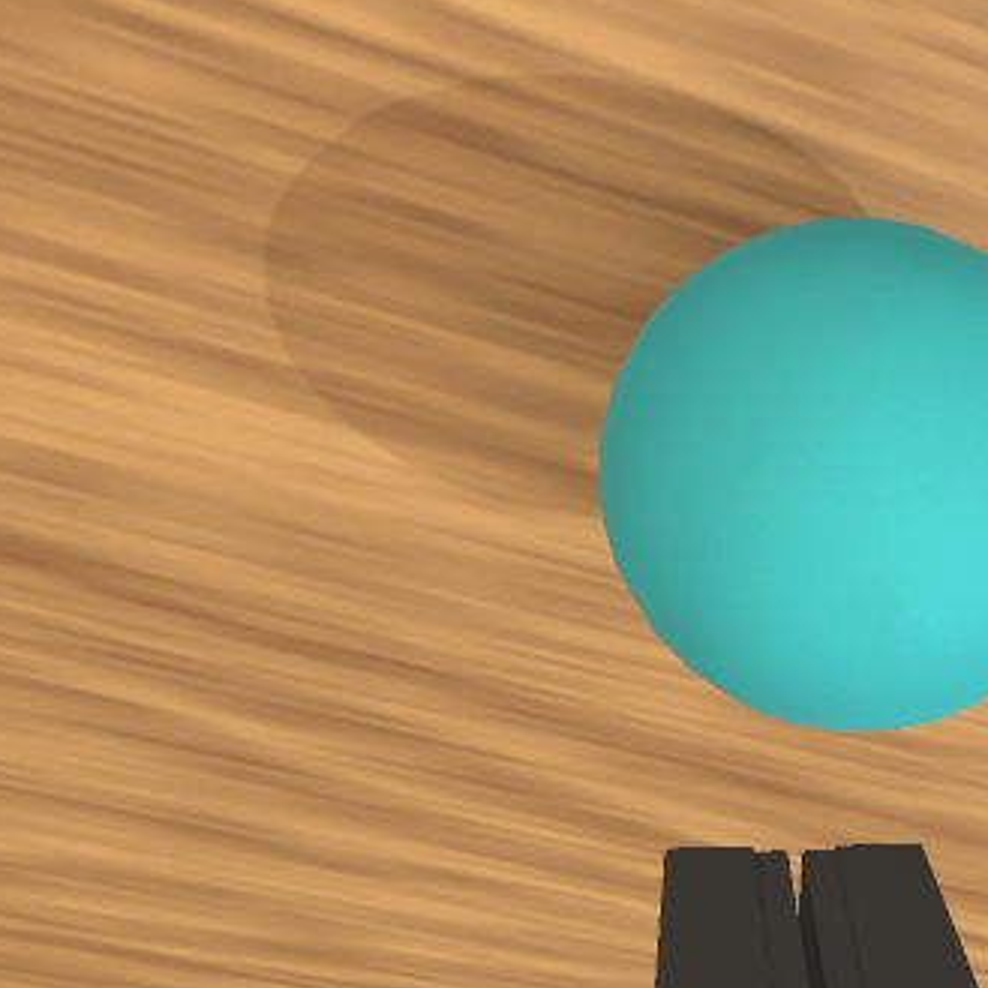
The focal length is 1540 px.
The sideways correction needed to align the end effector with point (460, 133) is 3.2 cm to the left.
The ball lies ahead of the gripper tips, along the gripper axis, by 6.1 cm.
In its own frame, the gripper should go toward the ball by 1.5 cm to the right and 0.5 cm up.
